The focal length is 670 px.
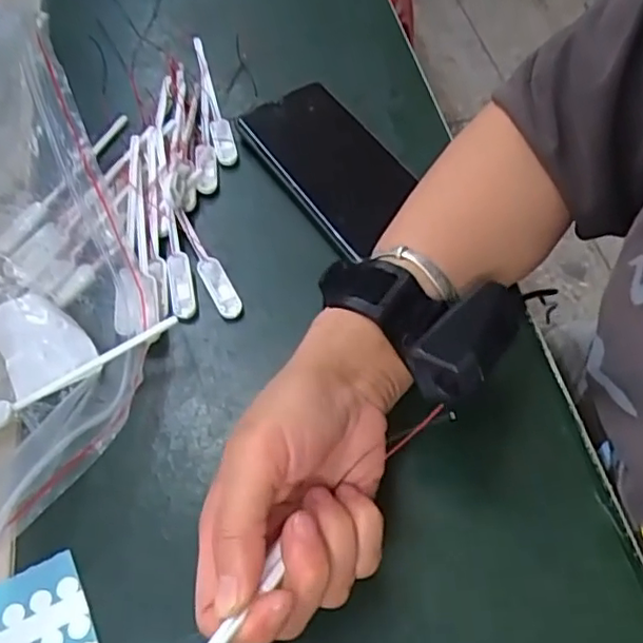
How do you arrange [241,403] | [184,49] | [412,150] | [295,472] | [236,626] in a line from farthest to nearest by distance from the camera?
[184,49]
[412,150]
[241,403]
[295,472]
[236,626]

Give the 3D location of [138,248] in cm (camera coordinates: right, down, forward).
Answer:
(-11.5, -4.6, 42.0)

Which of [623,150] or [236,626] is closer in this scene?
[236,626]

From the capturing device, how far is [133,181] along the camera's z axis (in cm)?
43.7

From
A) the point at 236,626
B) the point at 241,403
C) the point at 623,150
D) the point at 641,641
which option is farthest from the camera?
the point at 241,403

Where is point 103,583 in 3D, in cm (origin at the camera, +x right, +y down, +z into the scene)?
(-10.7, 12.9, 32.9)

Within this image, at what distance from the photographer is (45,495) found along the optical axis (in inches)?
12.02

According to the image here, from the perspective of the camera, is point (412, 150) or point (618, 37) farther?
point (412, 150)

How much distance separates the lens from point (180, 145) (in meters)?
0.465

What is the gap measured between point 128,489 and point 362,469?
0.427 ft

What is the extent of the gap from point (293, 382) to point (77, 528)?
147 mm

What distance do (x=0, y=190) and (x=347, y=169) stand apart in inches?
10.07

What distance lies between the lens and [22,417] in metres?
0.365

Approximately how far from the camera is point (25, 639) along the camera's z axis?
0.312 m

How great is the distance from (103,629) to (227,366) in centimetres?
14.7

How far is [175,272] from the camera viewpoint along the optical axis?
414mm

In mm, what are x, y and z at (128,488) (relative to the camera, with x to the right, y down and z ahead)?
(-101, 88, 350)

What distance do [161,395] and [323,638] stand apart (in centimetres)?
15.6

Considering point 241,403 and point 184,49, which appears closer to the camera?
point 241,403

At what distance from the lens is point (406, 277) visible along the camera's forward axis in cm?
33.3

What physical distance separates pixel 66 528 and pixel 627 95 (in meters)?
0.349

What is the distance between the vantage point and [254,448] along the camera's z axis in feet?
0.866

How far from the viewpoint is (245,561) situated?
0.814 feet
